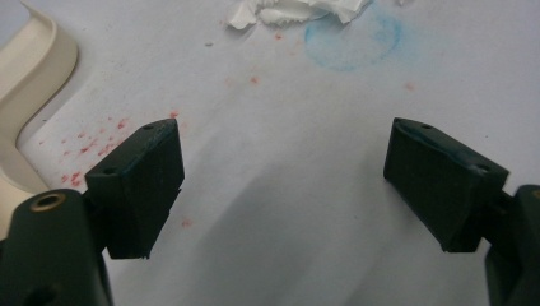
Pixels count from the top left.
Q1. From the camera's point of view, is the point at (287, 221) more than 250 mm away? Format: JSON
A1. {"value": false}

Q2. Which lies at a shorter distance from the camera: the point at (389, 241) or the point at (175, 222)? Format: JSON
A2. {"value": "point at (389, 241)"}

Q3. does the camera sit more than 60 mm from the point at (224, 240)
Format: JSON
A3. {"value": true}

